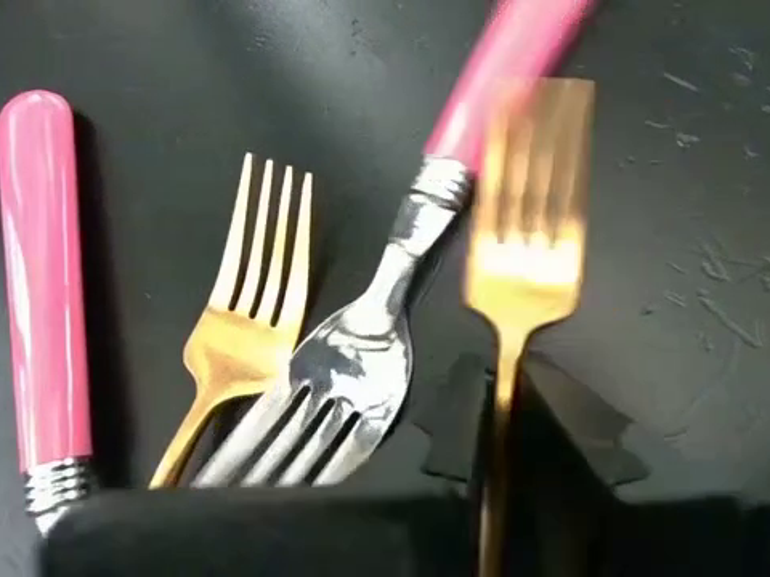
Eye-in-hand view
Prompt: Which would be the incorrect pick if the instruction was 'take the one on the left in this view', the pink handle at pixel column 42, row 289 or the steel-headed pink fork at pixel column 368, row 361?
Response: the steel-headed pink fork

Prompt: Assuming the lens faces north, is the steel-headed pink fork at pixel column 368, row 361 west or east of the pink handle at pixel column 42, row 289?
Response: east

